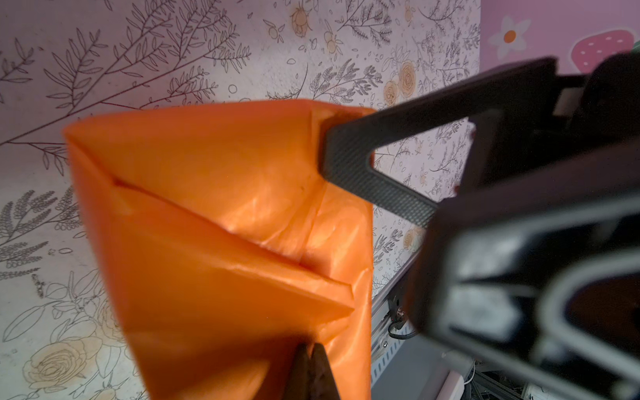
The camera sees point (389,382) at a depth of 42 centimeters.
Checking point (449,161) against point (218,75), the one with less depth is point (218,75).
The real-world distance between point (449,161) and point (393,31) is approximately 23 centimeters.
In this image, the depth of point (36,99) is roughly 12 centimeters.
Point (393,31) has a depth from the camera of 30 centimeters.
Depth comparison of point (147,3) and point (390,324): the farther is point (390,324).
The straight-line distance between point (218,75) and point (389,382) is 46 centimeters.
